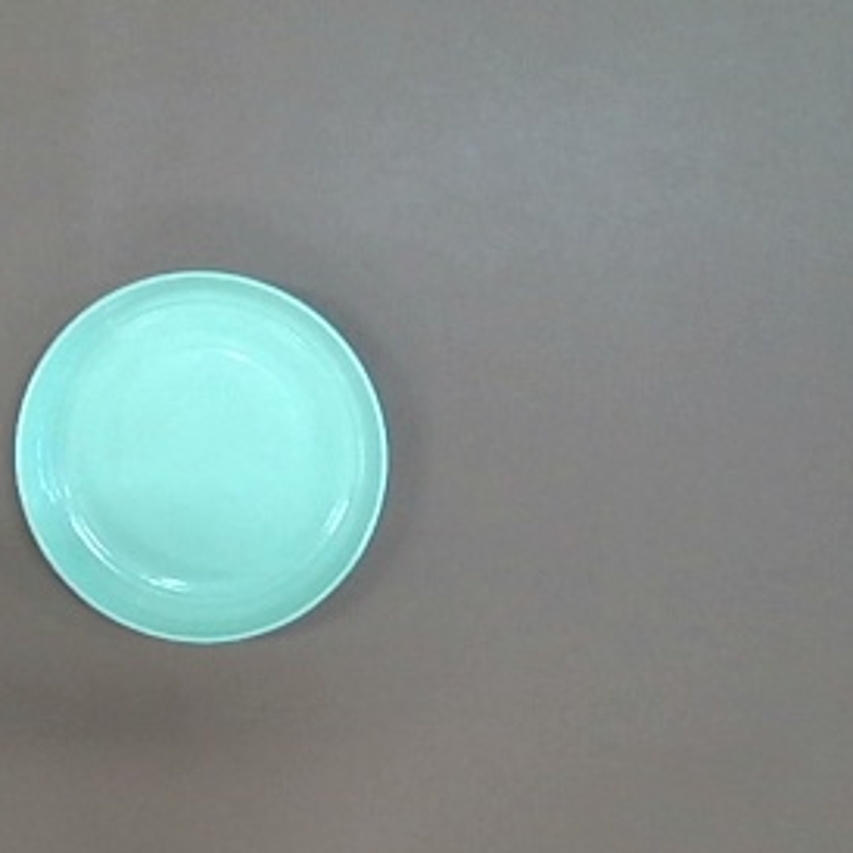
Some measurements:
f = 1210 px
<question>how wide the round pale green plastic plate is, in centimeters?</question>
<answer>About 19.6 cm</answer>
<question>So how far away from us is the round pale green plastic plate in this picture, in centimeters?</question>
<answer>About 66.0 cm</answer>
